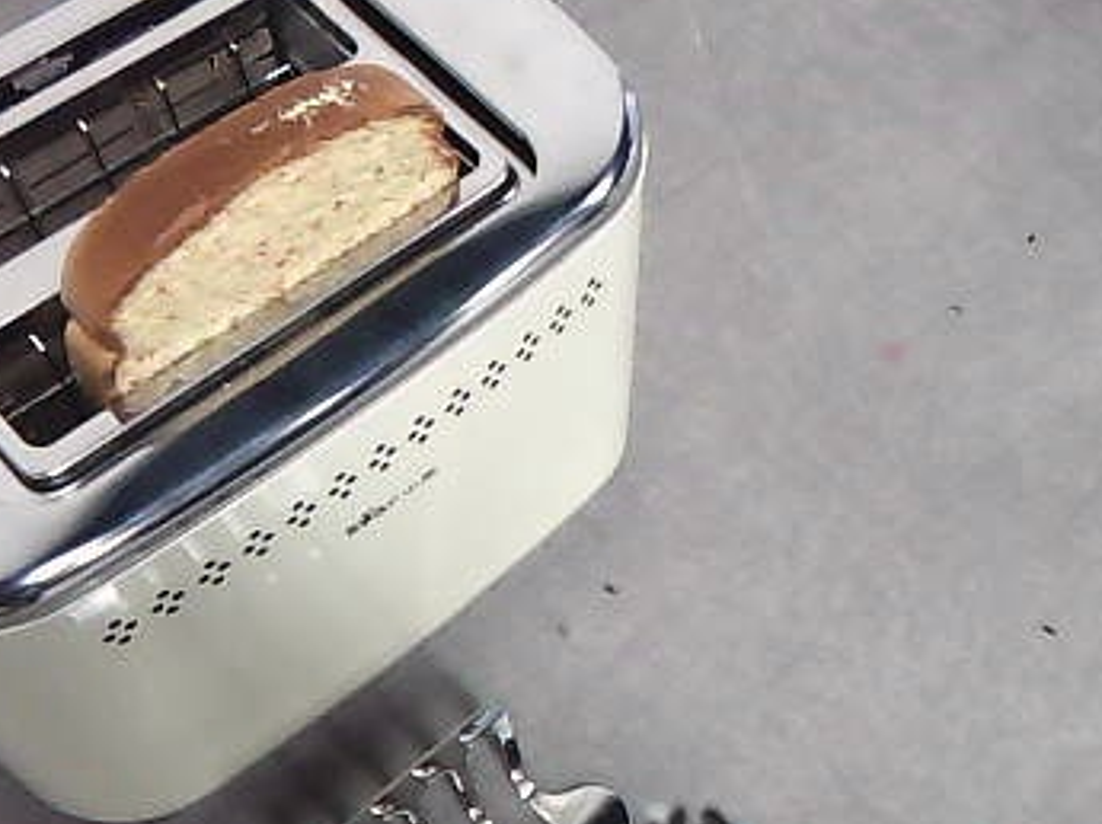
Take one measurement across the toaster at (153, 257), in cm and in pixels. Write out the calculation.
True size ~ 21.7 cm
Edges: (3, 38), (416, 641)
Apparent size = sqrt((416 - 3)**2 + (641 - 38)**2) = 731 px
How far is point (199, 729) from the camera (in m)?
0.44
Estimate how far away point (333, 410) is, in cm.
36.7
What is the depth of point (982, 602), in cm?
55.4
